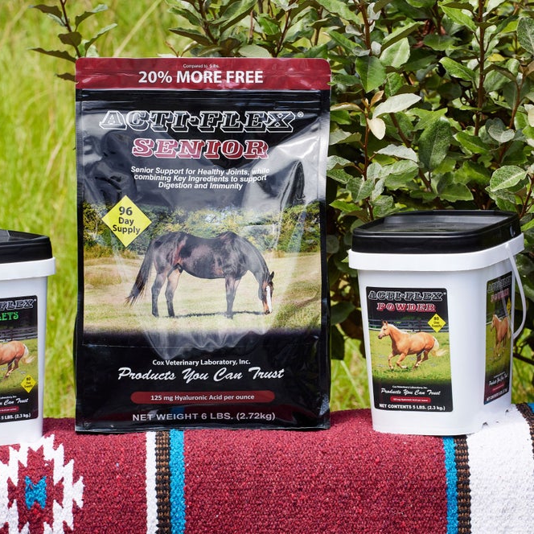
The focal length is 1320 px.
What's the distance to the black foil pouch bag from the camera position?
Answer:
4.6 feet.
In this picture, how far from the camera is the surface at (x=227, y=172)?
Answer:
4.6 feet.
distance from camera to the surface at (x=502, y=142)?
Answer:
4.7 feet.
If I'm looking through this camera, how far away is the surface at (x=108, y=374)?
Answer:
4.6 feet.
what's the real distance the surface at (x=502, y=142) to the black foil pouch bag seen at (x=200, y=244)
Answer:
1.1 feet.
Find the distance between the surface at (x=466, y=378) and the surface at (x=227, y=172).
Answer:
1.1 feet.
I want to know how far the surface at (x=466, y=378) is from the camera.
Answer:
4.4 feet.
